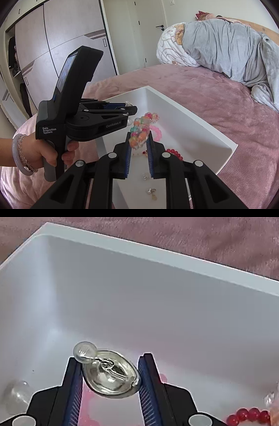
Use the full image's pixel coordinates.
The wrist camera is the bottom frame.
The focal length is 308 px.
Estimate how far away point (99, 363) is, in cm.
11.4
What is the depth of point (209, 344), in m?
0.205
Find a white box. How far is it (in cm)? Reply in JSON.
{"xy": [242, 294], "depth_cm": 16.8}
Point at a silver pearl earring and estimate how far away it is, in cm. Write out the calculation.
Position in the image: (110, 379)
Edge pixels: (96, 393), (112, 351)
Span in the image = sqrt((112 - 96)**2 + (393 - 351)**2) = 45 px
Actual span ~ 1.7 cm
Distance from the camera = focal length * actual span / span in the image = 308 * 1.7 / 45 = 11.6 cm
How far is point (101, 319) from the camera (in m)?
0.235
